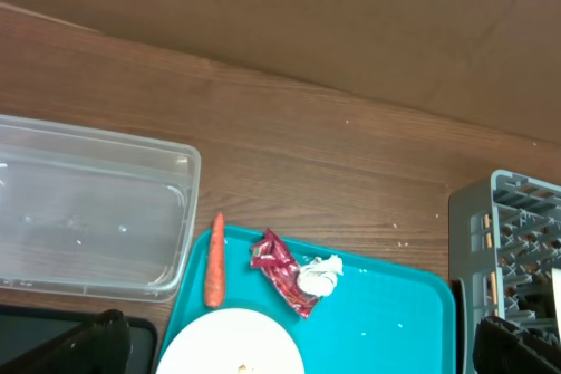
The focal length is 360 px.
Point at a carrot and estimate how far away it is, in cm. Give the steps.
Position in the image: (214, 289)
Edge pixels: (214, 220), (214, 307)
Apparent size = 307 − 220 = 87 px
Physical size ≈ 11.8 cm
Depth = focal length × physical size / apparent size = 360 × 11.8 / 87 = 48.8 cm
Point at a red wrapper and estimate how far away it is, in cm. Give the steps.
Position in the image: (273, 260)
Edge pixels: (256, 243), (315, 304)
Apparent size = √((315 − 256)² + (304 − 243)²) = 85 px
Physical size ≈ 11.9 cm
Depth = focal length × physical size / apparent size = 360 × 11.9 / 85 = 50.4 cm
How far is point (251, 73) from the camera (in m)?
0.66
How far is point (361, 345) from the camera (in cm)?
52.6
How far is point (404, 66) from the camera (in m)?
0.62
